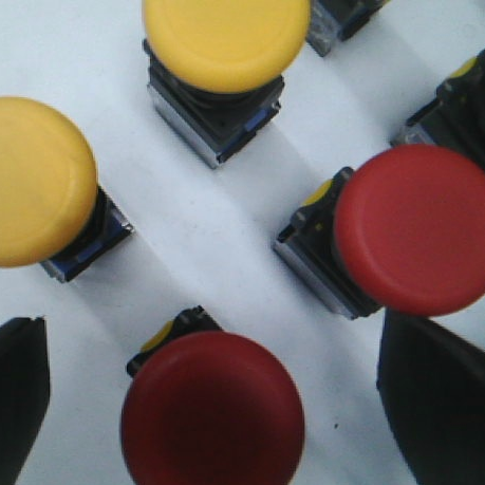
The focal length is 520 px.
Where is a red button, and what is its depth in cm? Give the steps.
Position in the image: (213, 421)
Endpoints: (122, 414), (303, 414)
Size in the image = 303 − 122 = 181 px
Physical size ≈ 3.8 cm
Distance from the camera = focal length × physical size ÷ size in the image = 520 × 3.8 ÷ 181 = 10.9 cm
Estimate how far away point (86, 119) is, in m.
0.189
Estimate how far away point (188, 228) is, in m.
0.186
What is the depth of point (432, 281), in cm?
11.2
